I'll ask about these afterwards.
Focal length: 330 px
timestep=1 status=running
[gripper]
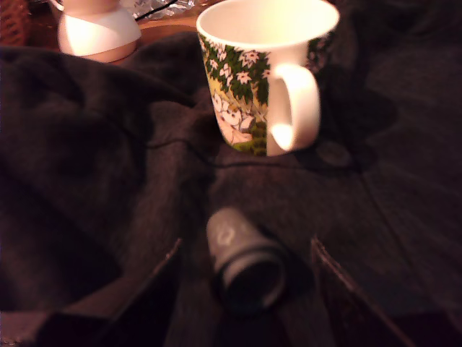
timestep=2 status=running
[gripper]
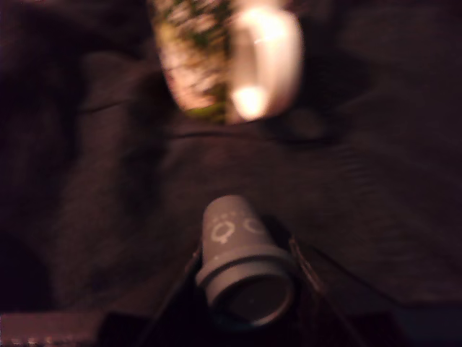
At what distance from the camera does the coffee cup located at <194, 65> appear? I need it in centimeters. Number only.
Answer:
16.0
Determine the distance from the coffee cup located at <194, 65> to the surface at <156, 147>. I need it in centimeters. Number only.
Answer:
5.2
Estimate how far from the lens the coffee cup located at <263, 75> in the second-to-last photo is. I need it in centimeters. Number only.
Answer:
17.4
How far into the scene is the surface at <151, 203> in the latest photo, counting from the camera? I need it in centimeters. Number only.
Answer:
16.4
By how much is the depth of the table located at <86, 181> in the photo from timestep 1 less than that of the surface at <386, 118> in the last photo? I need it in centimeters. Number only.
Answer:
3.4
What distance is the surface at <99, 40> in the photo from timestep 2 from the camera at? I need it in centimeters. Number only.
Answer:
22.3
